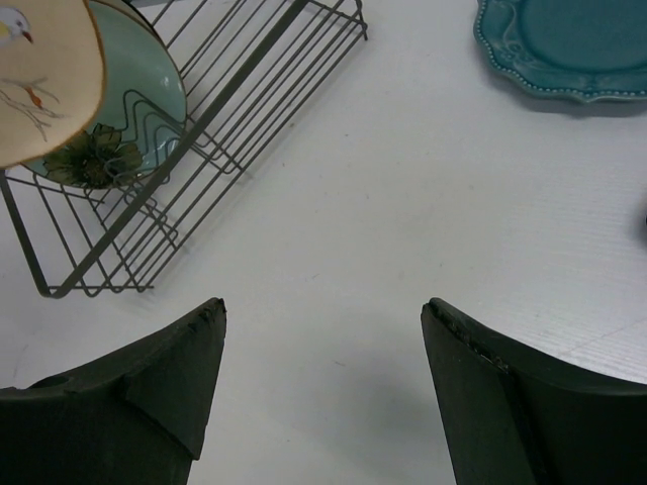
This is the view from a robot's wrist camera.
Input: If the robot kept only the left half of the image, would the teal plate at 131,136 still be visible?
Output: Yes
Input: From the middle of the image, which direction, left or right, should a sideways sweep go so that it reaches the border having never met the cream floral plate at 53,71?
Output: Right
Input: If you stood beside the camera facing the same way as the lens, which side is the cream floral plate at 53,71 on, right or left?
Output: Left
